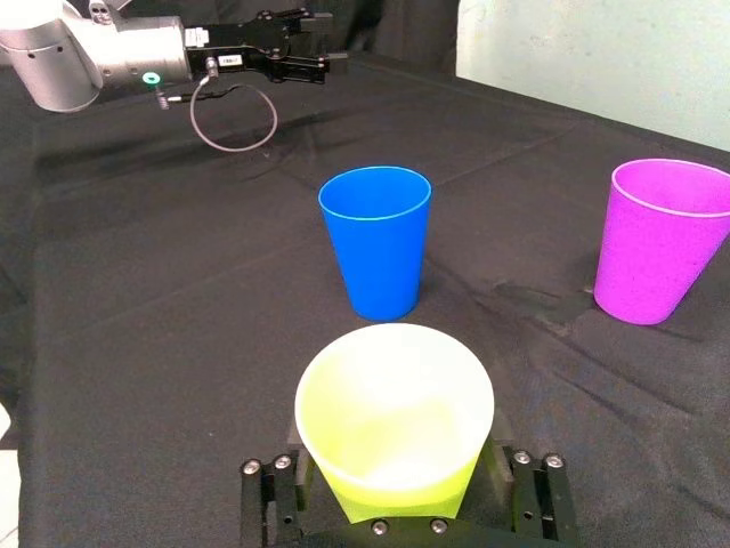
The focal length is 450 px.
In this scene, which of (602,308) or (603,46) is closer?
(602,308)

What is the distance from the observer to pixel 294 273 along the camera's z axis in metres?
0.338

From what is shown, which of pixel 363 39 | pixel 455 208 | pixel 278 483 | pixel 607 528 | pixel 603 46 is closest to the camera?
pixel 278 483

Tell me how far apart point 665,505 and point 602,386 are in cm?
6.2

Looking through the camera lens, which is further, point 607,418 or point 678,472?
point 607,418

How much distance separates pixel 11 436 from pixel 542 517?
1314mm

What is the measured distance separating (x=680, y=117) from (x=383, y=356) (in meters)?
0.768

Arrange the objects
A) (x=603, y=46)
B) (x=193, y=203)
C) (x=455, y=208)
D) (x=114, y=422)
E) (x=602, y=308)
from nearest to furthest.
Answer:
(x=114, y=422)
(x=602, y=308)
(x=455, y=208)
(x=193, y=203)
(x=603, y=46)

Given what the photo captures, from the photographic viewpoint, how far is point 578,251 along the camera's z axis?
1.084ft

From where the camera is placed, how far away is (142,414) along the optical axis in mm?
248

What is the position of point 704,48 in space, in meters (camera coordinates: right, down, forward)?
(0.478, -0.333, 0.637)

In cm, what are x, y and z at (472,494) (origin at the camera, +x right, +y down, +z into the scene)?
(4.4, 9.2, 19.2)

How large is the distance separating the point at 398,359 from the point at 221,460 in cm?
11.7

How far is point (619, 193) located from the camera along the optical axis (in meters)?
0.233

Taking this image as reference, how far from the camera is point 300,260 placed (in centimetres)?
35.0

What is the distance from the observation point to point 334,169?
473 mm

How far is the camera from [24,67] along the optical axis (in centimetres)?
37.8

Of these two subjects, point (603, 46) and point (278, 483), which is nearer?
point (278, 483)

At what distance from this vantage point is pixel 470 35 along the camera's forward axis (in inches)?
39.84

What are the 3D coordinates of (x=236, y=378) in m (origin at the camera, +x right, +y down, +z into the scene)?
(-0.078, 0.057, 0.263)

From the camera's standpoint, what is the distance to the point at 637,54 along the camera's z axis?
0.717m

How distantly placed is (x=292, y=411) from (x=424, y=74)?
0.641m

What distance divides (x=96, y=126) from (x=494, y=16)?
0.792 m
